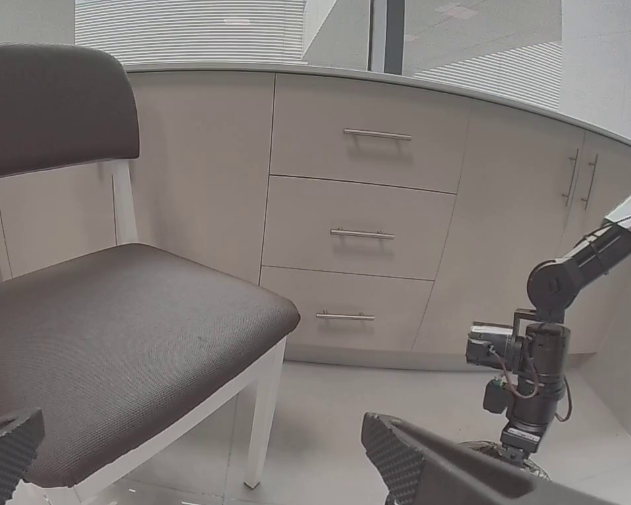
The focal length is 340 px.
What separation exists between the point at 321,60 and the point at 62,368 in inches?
48.94

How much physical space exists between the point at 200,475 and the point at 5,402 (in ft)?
1.769

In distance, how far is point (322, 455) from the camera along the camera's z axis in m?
0.737

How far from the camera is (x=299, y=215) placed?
0.808 meters

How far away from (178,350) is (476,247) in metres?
0.810

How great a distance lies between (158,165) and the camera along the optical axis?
71.7cm

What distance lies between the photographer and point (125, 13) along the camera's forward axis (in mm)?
988

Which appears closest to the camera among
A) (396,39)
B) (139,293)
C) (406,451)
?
(406,451)

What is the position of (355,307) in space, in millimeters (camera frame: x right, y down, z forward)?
(108, 141, 922)

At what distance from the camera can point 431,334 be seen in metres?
0.987

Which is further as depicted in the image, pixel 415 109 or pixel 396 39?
pixel 396 39

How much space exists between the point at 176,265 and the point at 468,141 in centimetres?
70.6

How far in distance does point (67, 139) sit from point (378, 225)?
68.6cm

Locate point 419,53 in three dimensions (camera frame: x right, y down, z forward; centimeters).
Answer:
(40.4, -68.3, 114.2)

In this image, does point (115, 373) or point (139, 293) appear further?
point (139, 293)

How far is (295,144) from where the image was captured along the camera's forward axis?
74.5 cm

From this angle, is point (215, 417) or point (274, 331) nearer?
point (274, 331)

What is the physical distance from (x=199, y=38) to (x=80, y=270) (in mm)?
1034

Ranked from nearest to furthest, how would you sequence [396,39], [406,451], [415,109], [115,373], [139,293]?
[406,451], [115,373], [139,293], [415,109], [396,39]

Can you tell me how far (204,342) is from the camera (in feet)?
1.132

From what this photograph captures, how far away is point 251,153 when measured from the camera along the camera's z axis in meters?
0.739

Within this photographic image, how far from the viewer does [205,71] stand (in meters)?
0.659

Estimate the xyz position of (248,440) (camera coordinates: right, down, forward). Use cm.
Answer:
(-13.1, 43.7, 72.8)
